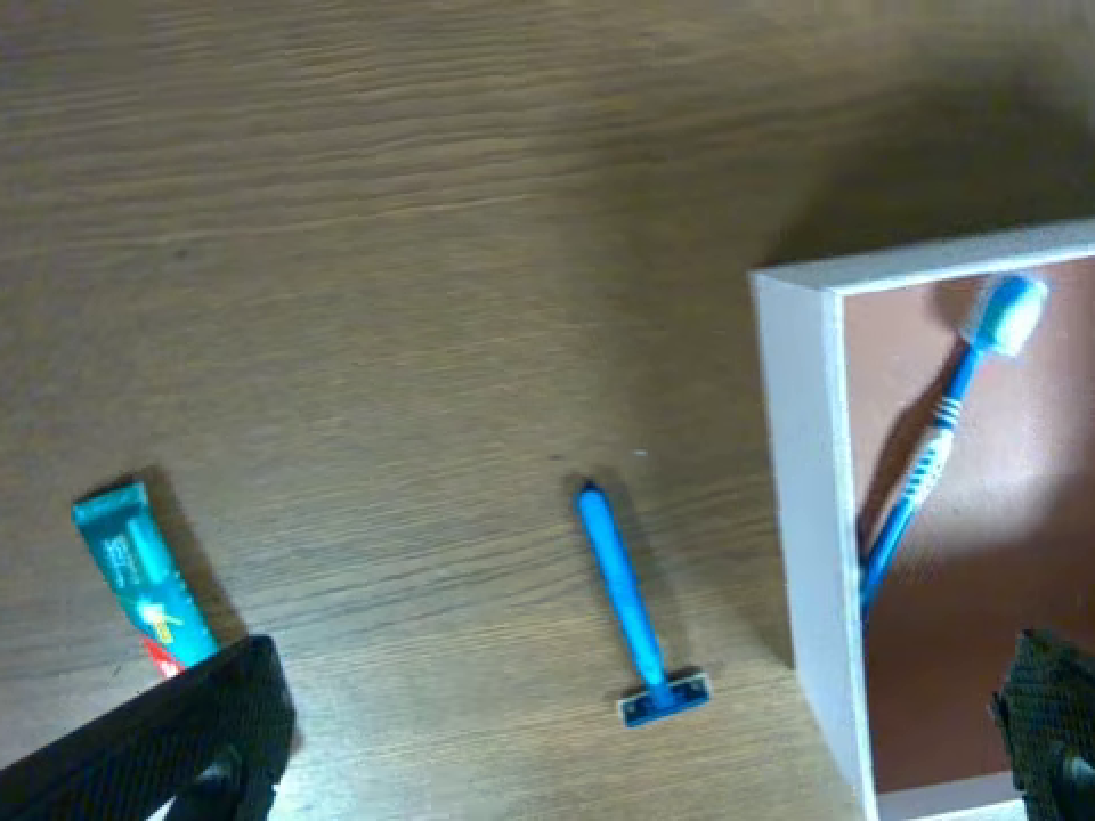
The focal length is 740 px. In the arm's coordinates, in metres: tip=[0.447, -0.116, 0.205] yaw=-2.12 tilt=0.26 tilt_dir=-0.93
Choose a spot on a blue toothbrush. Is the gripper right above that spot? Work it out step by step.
Blue toothbrush: pixel (1002, 320)
Where the gripper would land: (598, 383)
Offset right in the picture ≈ 0.162 m
Offset up in the picture ≈ 0.028 m
Picture right, in the arm's axes = (cos(yaw), sin(yaw)) = (cos(-2.12), sin(-2.12)) = (-0.522, -0.853)
Picture up, in the arm's axes = (-sin(yaw), cos(yaw)) = (0.853, -0.522)
Move = offset right × picture right + offset up × picture up = 0.162 × (-0.522, -0.853) + 0.028 × (0.853, -0.522) = (-0.061, -0.153) m
New position = tip + move = (0.447, -0.116) + (-0.061, -0.153) = (0.386, -0.269) m
Distance to move = √((-0.061)² + (-0.153)²) = 0.165 m
Lined up (within 0.02 m)? 0.165 ≥ 0.02, so no
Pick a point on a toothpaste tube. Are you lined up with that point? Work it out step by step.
Toothpaste tube: pixel (110, 514)
Where the gripper would land: (598, 383)
Offset right in the picture ≈ -0.191 m
Offset up in the picture ≈ -0.048 m
Picture right, in the arm's axes = (cos(yaw), sin(yaw)) = (cos(-2.12), sin(-2.12)) = (-0.522, -0.853)
Picture up, in the arm's axes = (-sin(yaw), cos(yaw)) = (0.853, -0.522)
Move = offset right × picture right + offset up × picture up = -0.191 × (-0.522, -0.853) + (-0.048) × (0.853, -0.522) = (0.059, 0.188) m
New position = tip + move = (0.447, -0.116) + (0.059, 0.188) = (0.506, 0.072) m
Distance to move = √(0.059² + 0.188²) = 0.197 m
Lined up (within 0.02 m)? 0.197 ≥ 0.02, so no
